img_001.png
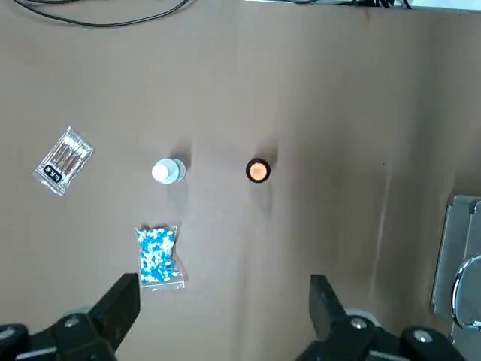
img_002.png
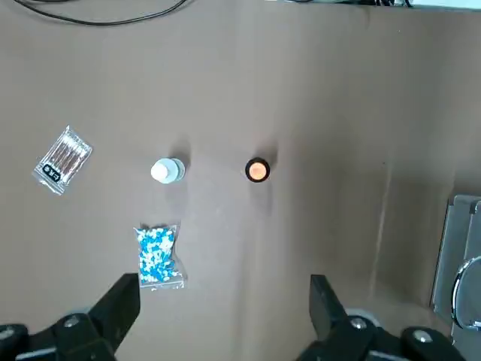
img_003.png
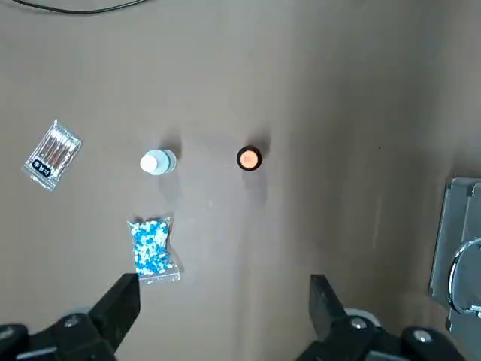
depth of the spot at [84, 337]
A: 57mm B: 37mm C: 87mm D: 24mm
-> C
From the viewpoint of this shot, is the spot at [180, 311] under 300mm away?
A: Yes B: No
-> B
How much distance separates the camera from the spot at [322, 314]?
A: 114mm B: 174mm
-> A
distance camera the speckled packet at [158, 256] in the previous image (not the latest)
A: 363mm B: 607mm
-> B
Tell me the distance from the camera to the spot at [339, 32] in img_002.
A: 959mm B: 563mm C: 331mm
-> B
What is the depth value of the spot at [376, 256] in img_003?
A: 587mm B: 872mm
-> A
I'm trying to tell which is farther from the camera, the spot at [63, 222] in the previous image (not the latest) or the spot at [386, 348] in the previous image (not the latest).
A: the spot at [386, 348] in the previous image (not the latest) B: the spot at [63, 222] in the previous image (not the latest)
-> B
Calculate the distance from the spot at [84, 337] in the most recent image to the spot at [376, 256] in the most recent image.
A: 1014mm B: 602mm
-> B
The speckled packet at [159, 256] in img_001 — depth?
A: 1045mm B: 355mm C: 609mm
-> C
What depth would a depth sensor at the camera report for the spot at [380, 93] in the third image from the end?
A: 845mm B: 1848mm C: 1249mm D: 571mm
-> D
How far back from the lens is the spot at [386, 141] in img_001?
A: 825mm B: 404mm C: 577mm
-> C
